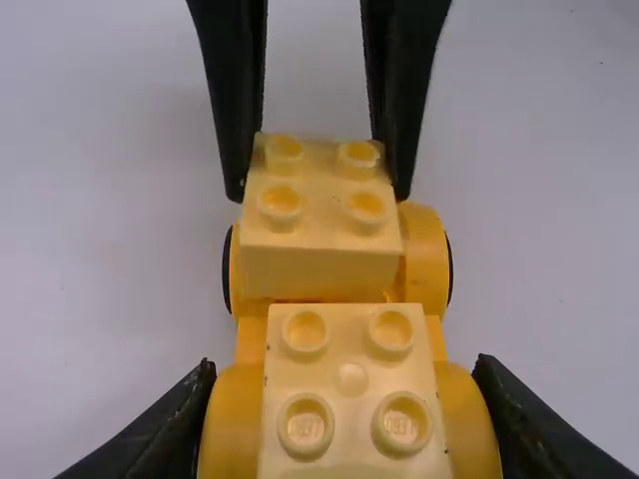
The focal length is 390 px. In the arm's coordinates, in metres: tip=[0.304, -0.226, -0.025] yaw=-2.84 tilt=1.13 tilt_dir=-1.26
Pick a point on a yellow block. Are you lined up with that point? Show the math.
Yellow block: at (317, 269)
Going straight down, the gripper lands at: (330, 384)
Error right in the picture ≈ -0.001 m
Error up in the picture ≈ 0.014 m
Picture right, in the arm's axes = (cos(yaw), sin(yaw)) = (cos(-2.84), sin(-2.84)) = (-0.955, -0.297)
Picture up, in the arm's axes = (-sin(yaw), cos(yaw)) = (0.297, -0.955)
Move = error right × picture right + error up × picture up = -0.001 × (-0.955, -0.297) + 0.014 × (0.297, -0.955) = (0.005, -0.013) m
New position = tip + move = (0.304, -0.226) + (0.005, -0.013) = (0.309, -0.239) m
Length of the move = √(0.005² + (-0.013)²) = 0.014 m
Lined up (within 0.02 m)? 0.014 < 0.02, so yes
